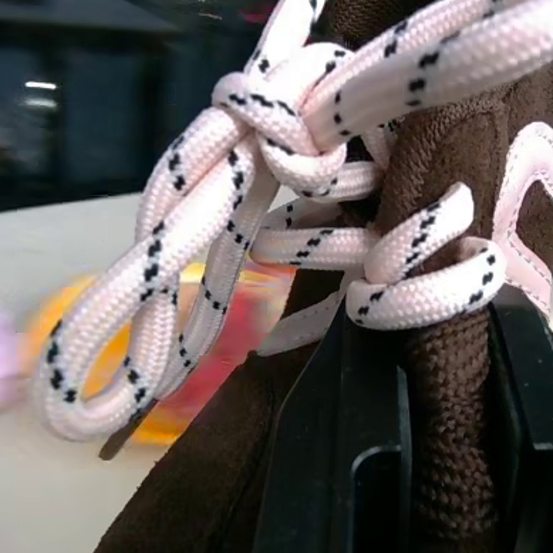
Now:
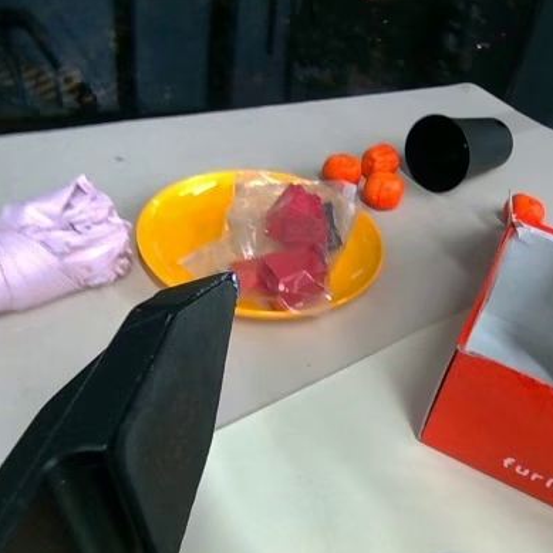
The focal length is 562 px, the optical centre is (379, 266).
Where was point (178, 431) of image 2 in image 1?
on the gripper
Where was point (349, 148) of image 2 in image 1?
hidden
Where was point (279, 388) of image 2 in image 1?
hidden
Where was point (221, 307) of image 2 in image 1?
on the gripper
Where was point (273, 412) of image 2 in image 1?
out of view
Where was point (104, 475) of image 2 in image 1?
on the gripper
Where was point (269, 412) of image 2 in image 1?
out of view
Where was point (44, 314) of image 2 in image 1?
out of view
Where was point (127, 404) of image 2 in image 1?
on the gripper
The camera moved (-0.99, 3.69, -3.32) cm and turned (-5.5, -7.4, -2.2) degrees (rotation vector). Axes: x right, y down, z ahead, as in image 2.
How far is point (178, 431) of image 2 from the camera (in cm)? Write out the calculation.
Match in image 1: it moves with the camera, so can't triangulate
Estimated depth: about 7.3 cm
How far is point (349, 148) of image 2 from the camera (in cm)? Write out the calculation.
Match in image 1: hidden, so can't triangulate
Estimated depth: about 60.2 cm
